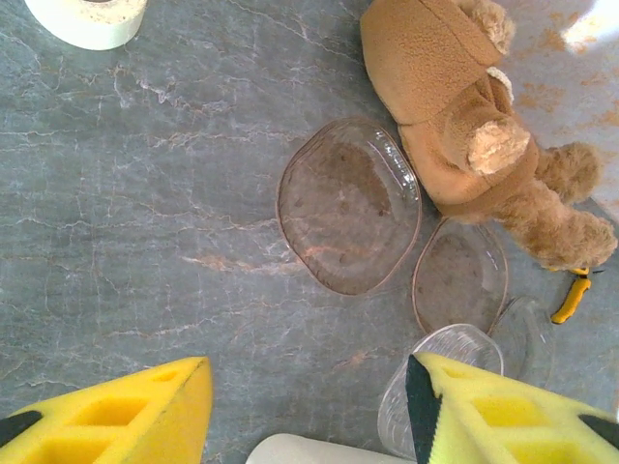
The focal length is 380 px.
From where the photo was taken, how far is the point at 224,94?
0.942 ft

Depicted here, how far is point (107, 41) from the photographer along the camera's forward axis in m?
0.234

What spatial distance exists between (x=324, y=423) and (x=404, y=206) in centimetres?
21.2

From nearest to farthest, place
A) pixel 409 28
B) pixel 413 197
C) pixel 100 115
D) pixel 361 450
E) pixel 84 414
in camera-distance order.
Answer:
pixel 84 414 → pixel 100 115 → pixel 409 28 → pixel 361 450 → pixel 413 197

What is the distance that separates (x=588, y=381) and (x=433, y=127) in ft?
1.767

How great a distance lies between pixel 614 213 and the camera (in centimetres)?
61.8

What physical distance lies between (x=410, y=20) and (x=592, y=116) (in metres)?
0.303

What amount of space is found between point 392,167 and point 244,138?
140mm

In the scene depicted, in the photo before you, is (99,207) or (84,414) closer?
(84,414)

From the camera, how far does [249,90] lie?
0.297 m

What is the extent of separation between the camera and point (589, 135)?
1.562ft

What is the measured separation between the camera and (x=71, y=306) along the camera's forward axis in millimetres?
238

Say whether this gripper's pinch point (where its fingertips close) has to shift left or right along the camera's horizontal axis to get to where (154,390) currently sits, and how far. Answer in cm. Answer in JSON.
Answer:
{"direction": "left", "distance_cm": 3.0}

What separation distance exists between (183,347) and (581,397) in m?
0.618

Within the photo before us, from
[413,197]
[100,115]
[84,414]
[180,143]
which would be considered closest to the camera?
[84,414]

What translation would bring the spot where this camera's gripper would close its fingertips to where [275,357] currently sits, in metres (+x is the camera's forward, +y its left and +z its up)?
(0.217, 0.025, -0.067)

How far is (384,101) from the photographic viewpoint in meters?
0.344

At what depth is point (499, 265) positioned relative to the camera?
0.465 meters

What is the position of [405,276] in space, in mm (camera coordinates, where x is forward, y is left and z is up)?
(384, -102, -45)

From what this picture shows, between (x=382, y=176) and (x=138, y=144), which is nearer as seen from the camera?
(x=138, y=144)

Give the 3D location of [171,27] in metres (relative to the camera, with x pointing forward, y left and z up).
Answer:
(0.267, 0.094, 0.145)

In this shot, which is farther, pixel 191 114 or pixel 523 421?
pixel 191 114

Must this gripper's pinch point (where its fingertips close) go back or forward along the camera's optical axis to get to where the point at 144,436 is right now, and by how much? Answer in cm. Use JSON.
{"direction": "back", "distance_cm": 3.5}

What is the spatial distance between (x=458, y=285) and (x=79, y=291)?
36.8 cm

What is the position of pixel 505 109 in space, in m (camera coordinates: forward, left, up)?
(0.307, -0.163, 0.100)

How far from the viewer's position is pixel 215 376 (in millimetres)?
285

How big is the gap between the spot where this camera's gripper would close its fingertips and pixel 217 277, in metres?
0.203
